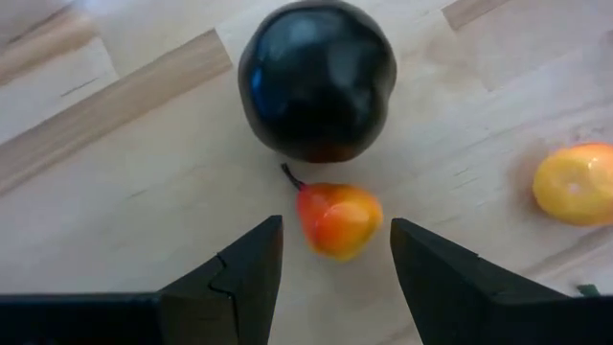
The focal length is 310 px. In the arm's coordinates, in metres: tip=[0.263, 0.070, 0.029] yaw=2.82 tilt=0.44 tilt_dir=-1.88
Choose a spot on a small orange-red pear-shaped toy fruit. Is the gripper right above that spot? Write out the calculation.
Small orange-red pear-shaped toy fruit: at (337, 218)
Going straight down, the gripper lands at: (337, 228)
Offset right in the picture ≈ 0.000 m
Offset up in the picture ≈ 0.004 m
Picture right, in the arm's axes = (cos(yaw), sin(yaw)) = (cos(2.82), sin(2.82)) = (-0.949, 0.316)
Picture up, in the arm's axes = (-sin(yaw), cos(yaw)) = (-0.316, -0.949)
Move = offset right · picture right + offset up · picture up = 0.000 · (-0.949, 0.316) + 0.004 · (-0.316, -0.949) = (-0.001, -0.004) m
Target = tip + move = (0.263, 0.070) + (-0.001, -0.004) = (0.262, 0.066) m
Distance to move = √((-0.001)² + (-0.004)²) = 0.004 m
Lined up (within 0.02 m)? 0.004 < 0.02, so yes
